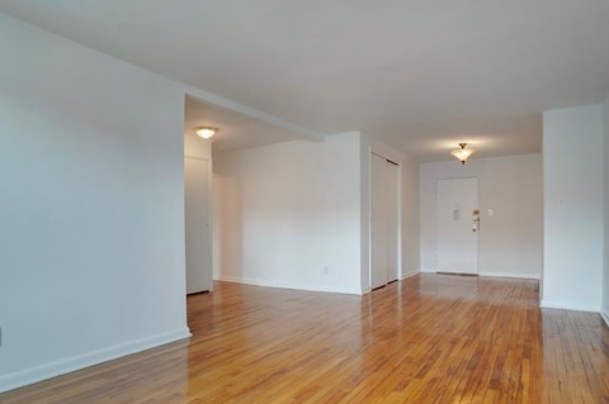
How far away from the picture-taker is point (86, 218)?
301 centimetres

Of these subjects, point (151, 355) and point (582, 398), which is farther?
point (151, 355)

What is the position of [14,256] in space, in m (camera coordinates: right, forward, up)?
(-1.88, 2.57, -0.35)

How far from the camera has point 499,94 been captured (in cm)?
433

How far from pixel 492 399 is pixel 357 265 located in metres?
3.64

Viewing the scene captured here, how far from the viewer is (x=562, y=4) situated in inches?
103

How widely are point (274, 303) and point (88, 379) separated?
2935 millimetres

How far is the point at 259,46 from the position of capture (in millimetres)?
3101

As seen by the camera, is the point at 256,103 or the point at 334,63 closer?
the point at 334,63

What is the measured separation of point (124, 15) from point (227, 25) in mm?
647

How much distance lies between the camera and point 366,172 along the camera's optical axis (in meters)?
6.31

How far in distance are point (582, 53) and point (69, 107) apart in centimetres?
394

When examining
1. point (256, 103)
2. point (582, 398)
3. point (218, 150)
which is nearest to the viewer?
point (582, 398)

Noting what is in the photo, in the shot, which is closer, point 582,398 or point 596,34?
point 582,398

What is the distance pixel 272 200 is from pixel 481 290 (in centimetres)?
363

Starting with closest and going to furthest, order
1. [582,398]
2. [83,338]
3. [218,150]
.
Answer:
[582,398], [83,338], [218,150]

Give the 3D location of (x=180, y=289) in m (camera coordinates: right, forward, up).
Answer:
(-1.16, 3.77, -0.82)

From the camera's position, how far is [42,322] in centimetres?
270

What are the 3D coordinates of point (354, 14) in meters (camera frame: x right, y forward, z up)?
(0.31, 2.67, 1.18)

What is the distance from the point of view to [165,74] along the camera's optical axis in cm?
361

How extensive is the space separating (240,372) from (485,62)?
3110 mm

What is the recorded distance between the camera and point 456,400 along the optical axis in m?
2.43

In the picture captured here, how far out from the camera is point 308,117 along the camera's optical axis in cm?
521
